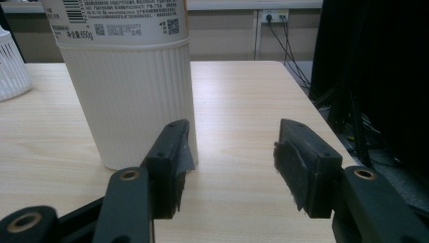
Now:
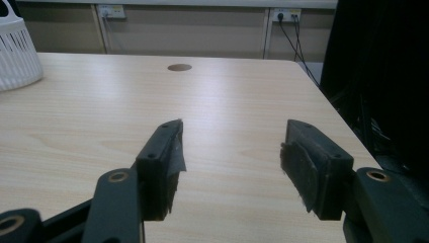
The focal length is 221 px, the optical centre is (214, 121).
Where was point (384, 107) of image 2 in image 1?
[374, 102]
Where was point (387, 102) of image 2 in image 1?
[376, 97]
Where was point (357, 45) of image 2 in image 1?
[344, 42]
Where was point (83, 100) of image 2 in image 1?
[72, 108]
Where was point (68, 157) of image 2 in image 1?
[57, 164]
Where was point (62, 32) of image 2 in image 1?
[52, 42]
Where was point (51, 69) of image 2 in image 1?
[40, 79]
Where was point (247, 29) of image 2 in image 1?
[237, 32]
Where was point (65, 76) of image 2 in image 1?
[54, 85]
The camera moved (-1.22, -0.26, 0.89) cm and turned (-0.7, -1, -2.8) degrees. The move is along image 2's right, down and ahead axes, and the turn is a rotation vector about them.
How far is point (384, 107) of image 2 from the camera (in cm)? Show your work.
In image 1: (374, 102)
Lens distortion: small
Without the rotation = (374, 102) rotated by (0.7, 1, 2.8) degrees = (381, 107)
Shift in x = 381 - 384 = -3 px, too small to triangulate
Depth: about 113.4 cm
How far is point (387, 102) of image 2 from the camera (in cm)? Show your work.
In image 1: (376, 97)
Lens distortion: small
Without the rotation = (376, 97) rotated by (0.7, 1, 2.8) degrees = (383, 102)
Shift in x = 383 - 387 = -4 px, too small to triangulate
Depth: about 111.5 cm
